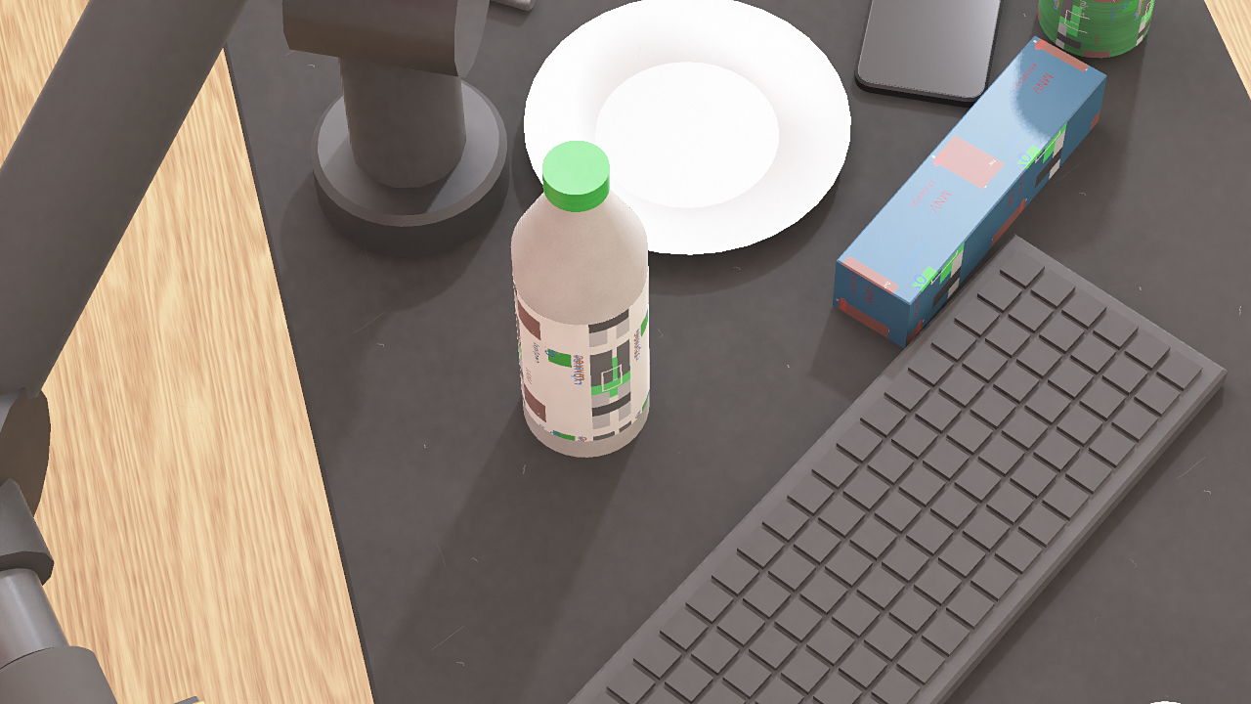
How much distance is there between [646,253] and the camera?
4.494ft

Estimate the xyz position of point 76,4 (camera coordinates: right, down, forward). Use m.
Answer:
(-0.470, -0.297, 2.573)

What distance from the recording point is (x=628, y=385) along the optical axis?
1.430 metres

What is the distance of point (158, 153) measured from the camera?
1.284m

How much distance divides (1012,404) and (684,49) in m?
0.280

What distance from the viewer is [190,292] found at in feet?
7.892

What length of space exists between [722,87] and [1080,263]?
8.36 inches

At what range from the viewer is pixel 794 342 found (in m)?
1.504

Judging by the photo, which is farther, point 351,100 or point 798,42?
point 798,42

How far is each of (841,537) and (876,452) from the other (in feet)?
0.166

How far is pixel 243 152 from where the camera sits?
8.146 ft

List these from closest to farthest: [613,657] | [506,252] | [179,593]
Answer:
1. [613,657]
2. [506,252]
3. [179,593]

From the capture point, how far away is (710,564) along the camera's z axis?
1.419m

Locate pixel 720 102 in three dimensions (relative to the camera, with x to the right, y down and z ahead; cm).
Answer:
(5.0, -13.2, 158.4)

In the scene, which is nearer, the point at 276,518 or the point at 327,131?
the point at 327,131

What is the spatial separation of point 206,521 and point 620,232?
1.007m

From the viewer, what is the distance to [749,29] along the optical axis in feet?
5.248
